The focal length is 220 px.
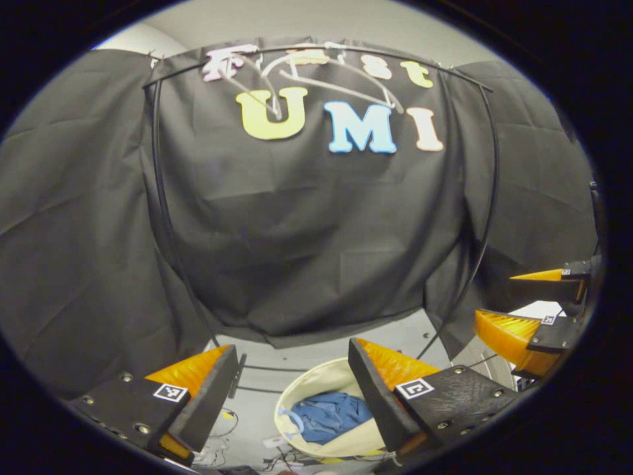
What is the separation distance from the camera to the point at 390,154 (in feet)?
2.879

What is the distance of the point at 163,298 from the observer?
0.738 meters

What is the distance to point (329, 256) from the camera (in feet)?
3.099

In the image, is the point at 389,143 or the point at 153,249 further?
the point at 389,143

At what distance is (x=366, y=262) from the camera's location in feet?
3.016

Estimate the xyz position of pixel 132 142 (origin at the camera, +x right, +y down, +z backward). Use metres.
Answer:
(-0.816, -0.511, -0.589)

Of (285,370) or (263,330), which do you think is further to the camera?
(263,330)

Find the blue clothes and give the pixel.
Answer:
(329, 415)

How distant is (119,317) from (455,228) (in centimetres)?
159.4

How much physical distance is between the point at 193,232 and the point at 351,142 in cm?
85.0

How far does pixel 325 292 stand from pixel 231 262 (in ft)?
1.494

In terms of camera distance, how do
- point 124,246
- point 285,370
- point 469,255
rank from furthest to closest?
point 469,255 → point 285,370 → point 124,246

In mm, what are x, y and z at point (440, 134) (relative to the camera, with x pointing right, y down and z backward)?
(652, -588, -816)

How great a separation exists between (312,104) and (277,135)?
0.251 metres

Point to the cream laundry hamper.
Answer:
[300,396]

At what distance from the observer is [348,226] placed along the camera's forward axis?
0.928m

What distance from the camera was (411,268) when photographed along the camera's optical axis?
0.958m

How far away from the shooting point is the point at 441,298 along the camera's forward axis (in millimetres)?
933

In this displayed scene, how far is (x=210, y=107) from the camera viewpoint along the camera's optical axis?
2.286ft
